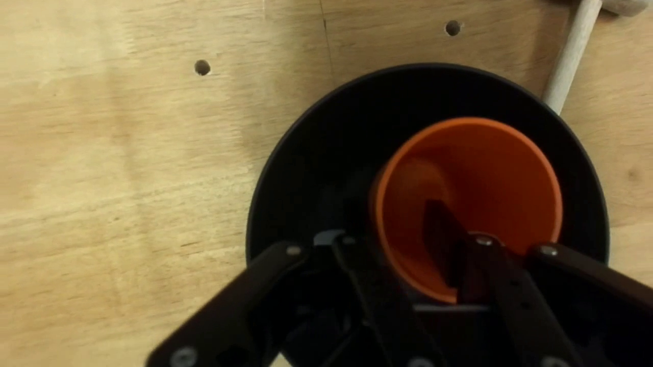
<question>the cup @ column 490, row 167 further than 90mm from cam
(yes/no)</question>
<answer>yes</answer>
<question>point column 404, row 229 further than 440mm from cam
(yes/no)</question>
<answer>no</answer>
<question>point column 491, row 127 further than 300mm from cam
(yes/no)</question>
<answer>no</answer>
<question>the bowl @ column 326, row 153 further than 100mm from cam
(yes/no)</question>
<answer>yes</answer>
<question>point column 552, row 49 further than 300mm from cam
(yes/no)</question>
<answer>no</answer>
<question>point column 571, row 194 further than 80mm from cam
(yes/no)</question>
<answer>yes</answer>
